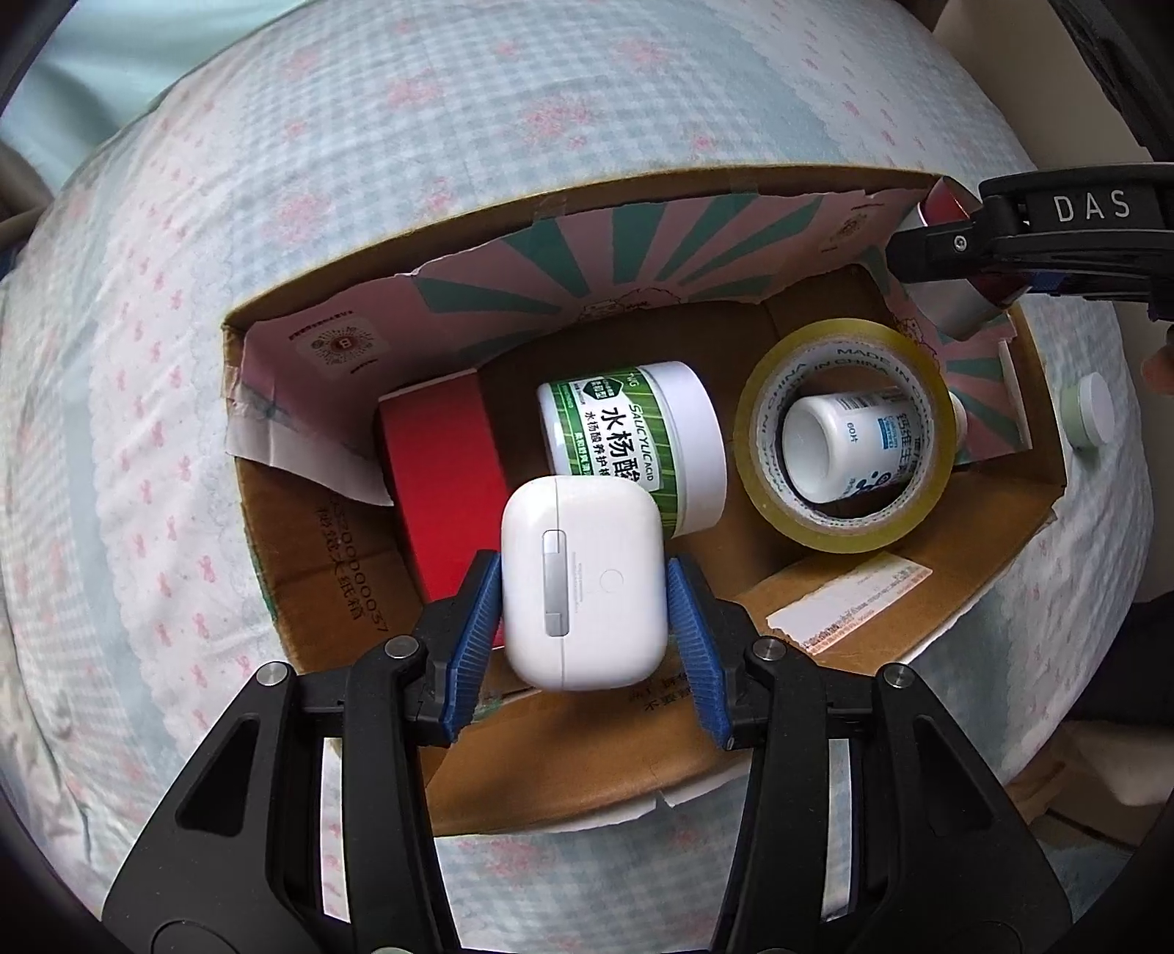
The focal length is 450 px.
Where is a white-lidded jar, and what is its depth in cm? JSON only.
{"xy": [646, 425], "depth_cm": 14.3}
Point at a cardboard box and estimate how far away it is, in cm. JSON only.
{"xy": [548, 756], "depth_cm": 12.3}
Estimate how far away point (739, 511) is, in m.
0.205
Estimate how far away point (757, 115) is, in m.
0.236
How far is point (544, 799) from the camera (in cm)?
10.2
